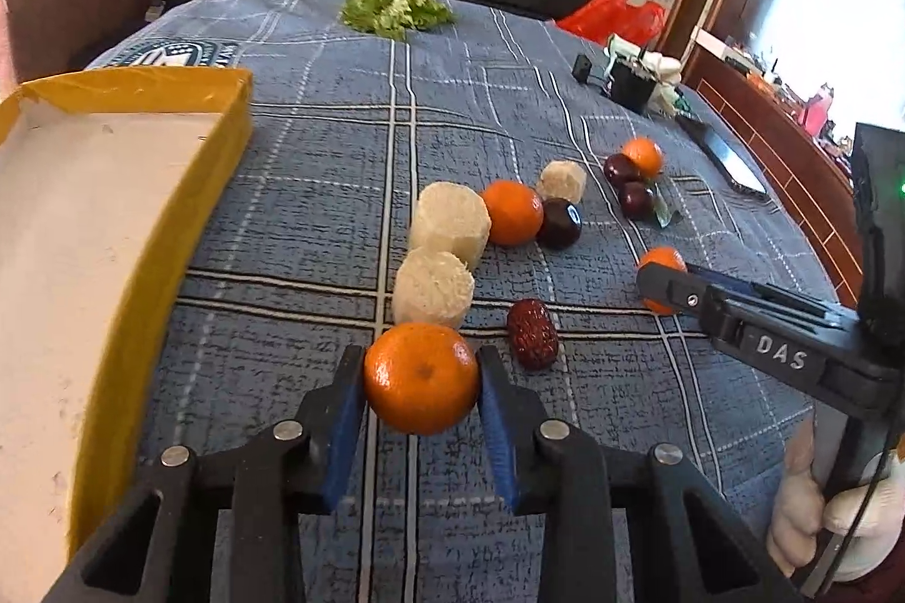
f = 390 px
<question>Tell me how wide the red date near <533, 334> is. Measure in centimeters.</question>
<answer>It measures about 2.0 cm.</answer>
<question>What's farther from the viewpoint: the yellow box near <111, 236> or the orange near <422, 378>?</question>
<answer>That would be the yellow box.</answer>
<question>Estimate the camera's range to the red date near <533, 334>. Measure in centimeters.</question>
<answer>14.8 cm or so.</answer>
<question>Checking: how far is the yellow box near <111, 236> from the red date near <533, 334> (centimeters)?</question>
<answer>Close to 20.6 cm.</answer>
